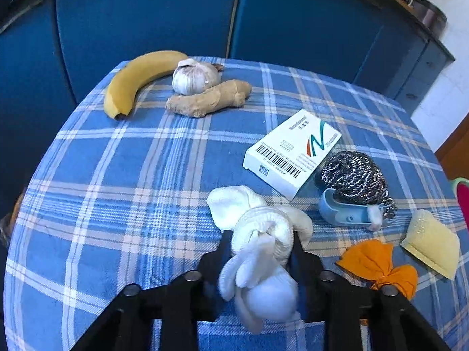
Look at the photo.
### In the camera image, which way should you not move to go from the banana toward the ginger root, left or right?
left

### Suppose the frame gets spun around a half turn. Would the banana then be to the right or left of the ginger root?
right

